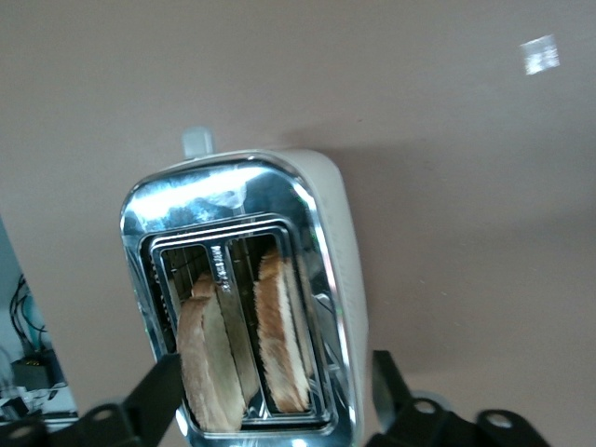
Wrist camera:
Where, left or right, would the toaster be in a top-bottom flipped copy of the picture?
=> left
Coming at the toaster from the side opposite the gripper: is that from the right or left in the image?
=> left
